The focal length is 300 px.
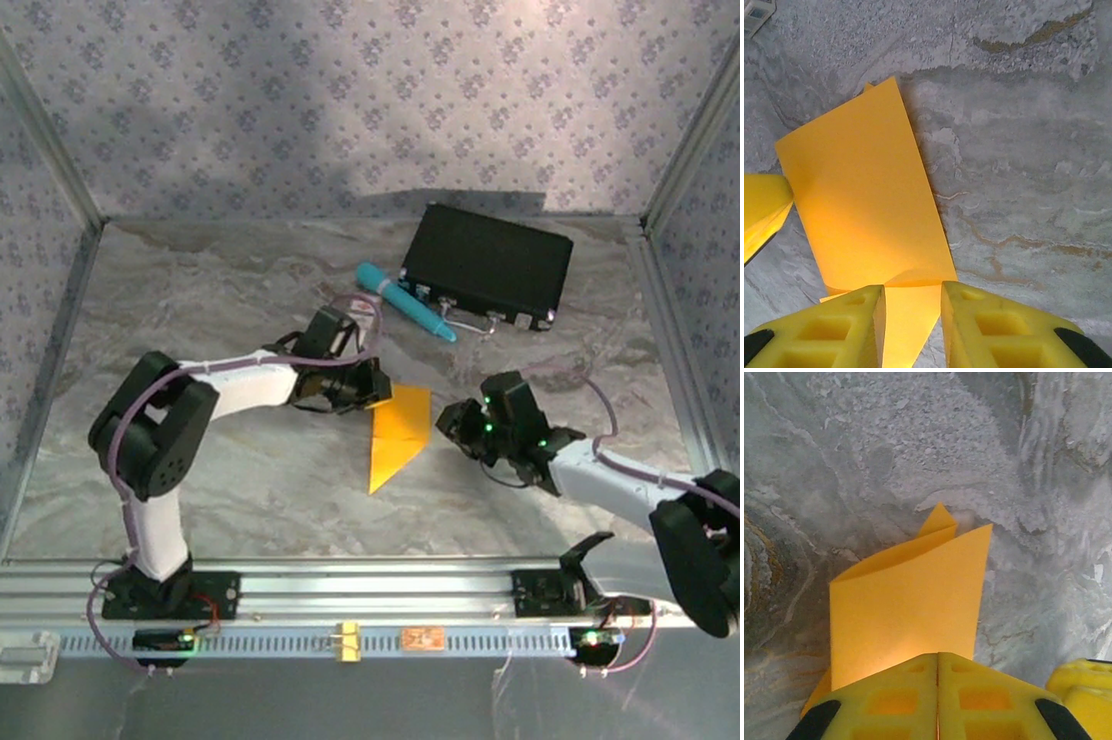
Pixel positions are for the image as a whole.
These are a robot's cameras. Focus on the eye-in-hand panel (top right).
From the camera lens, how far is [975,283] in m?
0.132

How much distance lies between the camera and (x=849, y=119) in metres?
0.158

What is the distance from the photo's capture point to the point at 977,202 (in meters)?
0.125

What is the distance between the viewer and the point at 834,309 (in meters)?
0.072

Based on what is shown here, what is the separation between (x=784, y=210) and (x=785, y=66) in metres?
0.125

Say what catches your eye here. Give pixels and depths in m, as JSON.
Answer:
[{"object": "paper", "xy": [860, 199], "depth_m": 0.163}]

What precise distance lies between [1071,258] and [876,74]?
0.403ft

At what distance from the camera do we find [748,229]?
0.134m

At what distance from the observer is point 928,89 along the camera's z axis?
0.438ft

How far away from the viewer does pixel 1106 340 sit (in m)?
0.101

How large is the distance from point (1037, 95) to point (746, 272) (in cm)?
39.8

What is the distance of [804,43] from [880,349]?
19.5 centimetres

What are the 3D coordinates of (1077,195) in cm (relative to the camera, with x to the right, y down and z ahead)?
(4.9, 0.4, 10.0)

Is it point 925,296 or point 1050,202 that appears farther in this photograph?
point 925,296

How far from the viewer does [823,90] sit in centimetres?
18.9

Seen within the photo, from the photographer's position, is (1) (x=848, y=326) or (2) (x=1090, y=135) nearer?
(1) (x=848, y=326)

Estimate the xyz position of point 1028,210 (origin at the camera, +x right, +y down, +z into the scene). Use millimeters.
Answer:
(36, 10, 112)

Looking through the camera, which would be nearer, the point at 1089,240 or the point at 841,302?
the point at 841,302
